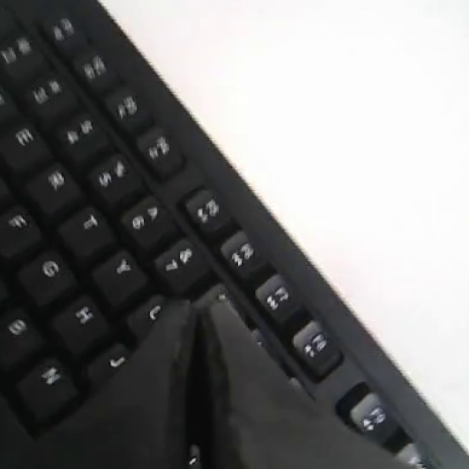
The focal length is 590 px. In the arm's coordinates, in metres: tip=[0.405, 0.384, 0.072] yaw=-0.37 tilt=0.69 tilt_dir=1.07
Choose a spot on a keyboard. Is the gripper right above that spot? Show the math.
Keyboard: at (13, 194)
Where the gripper would land: (163, 386)
Offset right in the picture: about -0.053 m
Offset up in the picture: about 0.061 m
Picture right, in the arm's axes = (cos(yaw), sin(yaw)) = (cos(-0.37), sin(-0.37)) = (0.932, -0.362)
Picture up, in the arm's axes = (-sin(yaw), cos(yaw)) = (0.362, 0.932)
Move = offset right * picture right + offset up * picture up = -0.053 * (0.932, -0.362) + 0.061 * (0.362, 0.932) = (-0.027, 0.076) m
Goal = tip + move = (0.405, 0.384) + (-0.027, 0.076) = (0.378, 0.460) m
Distance to move = sqrt((-0.027)^2 + 0.076^2) = 0.081 m
Lined up (within 0.02 m)? 0.081 >= 0.02, so no
